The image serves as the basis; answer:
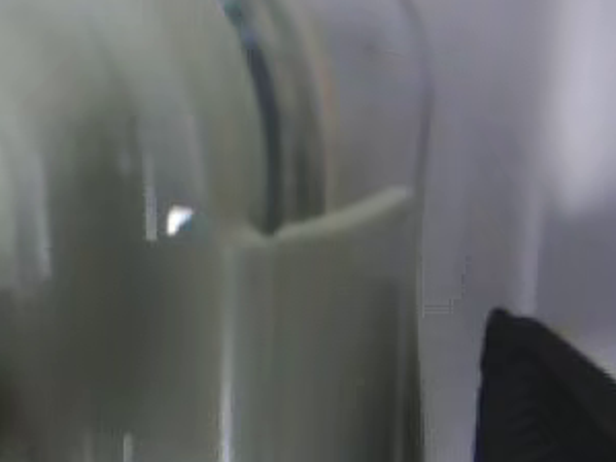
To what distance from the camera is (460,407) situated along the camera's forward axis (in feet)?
0.496

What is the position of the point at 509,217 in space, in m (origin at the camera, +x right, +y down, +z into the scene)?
(0.026, -0.002, 0.137)

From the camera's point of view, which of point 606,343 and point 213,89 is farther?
point 606,343

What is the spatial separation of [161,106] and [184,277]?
0.017m

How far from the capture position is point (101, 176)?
0.096m

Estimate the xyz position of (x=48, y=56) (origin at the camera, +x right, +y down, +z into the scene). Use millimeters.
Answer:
(-25, -17, 95)

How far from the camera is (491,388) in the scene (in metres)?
0.116

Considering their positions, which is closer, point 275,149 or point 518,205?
point 275,149

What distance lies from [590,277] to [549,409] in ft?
0.116

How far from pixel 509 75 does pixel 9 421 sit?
7.4cm

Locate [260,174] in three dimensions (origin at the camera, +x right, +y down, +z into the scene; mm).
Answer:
(-4, -5, 95)

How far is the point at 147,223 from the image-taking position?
97 mm

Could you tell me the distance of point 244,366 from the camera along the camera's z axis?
10.0cm

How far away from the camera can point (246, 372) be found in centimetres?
10.0

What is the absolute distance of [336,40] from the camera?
14.1 centimetres

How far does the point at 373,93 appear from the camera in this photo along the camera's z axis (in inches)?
5.57

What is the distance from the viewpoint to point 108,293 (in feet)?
0.332

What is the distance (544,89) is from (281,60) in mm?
45

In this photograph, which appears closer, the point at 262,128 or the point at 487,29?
the point at 262,128
